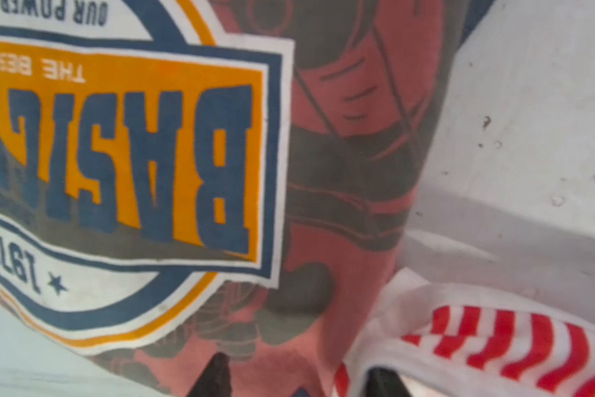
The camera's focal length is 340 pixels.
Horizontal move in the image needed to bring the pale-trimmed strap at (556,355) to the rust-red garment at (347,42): left.
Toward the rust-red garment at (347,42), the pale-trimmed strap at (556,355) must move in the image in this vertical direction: up.
